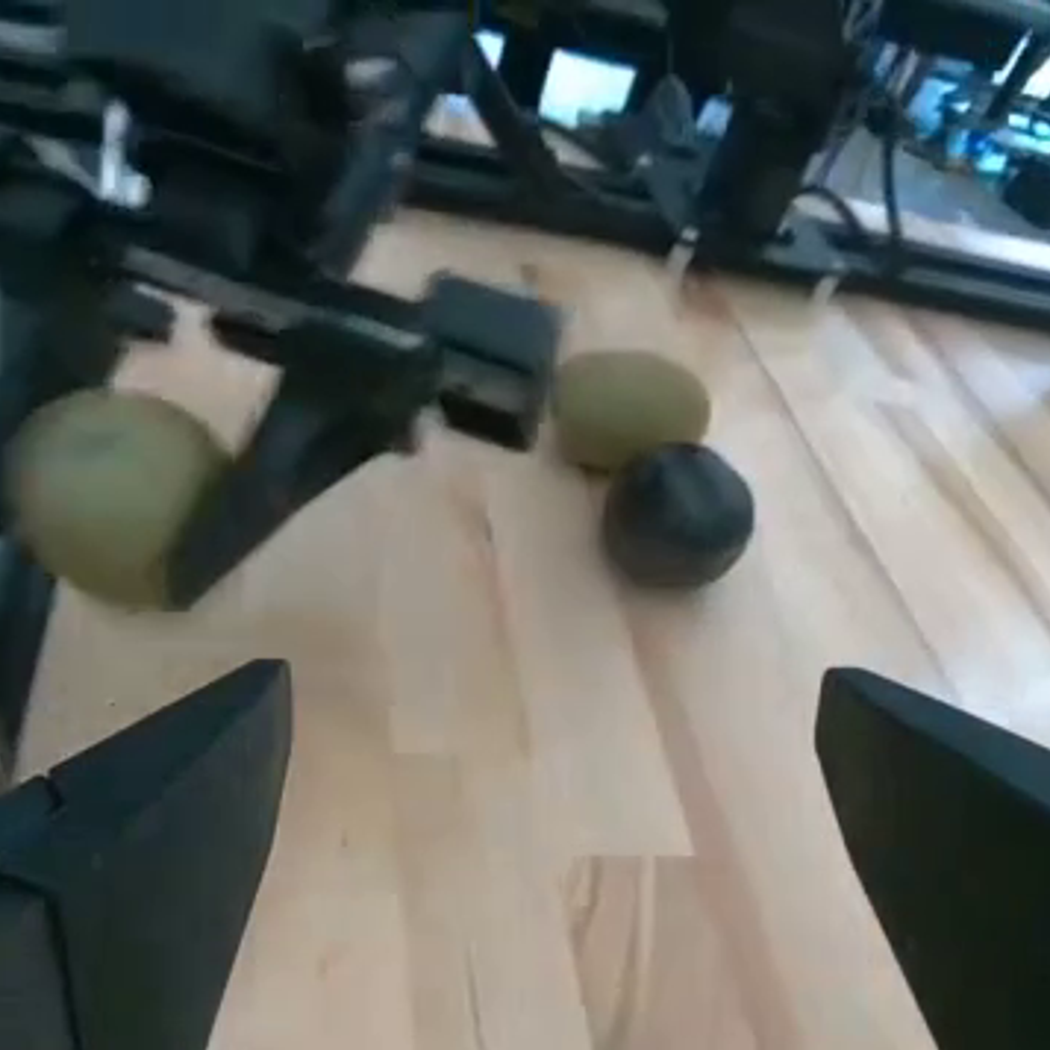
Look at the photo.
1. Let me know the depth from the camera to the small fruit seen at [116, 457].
Roughly 22 centimeters from the viewpoint.
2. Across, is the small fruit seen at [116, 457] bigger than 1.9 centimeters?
yes
